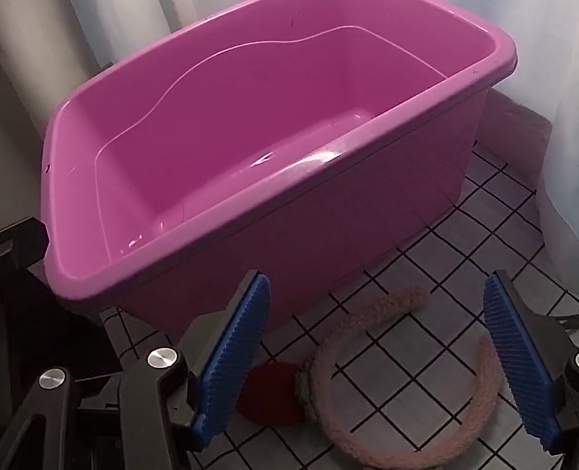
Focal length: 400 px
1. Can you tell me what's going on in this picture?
A gripper with two padded fingers is held over a fuzzy curved band with a red piece on it, lying on a tiled surface beside a large pink plastic tub.
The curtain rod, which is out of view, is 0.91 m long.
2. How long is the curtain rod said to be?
0.91 m
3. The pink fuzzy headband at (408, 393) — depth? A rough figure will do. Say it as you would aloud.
Thirty centimetres.
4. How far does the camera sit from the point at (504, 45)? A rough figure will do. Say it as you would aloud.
Twenty-three centimetres.
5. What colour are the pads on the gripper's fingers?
Blue
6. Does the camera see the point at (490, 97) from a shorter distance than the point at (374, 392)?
No.
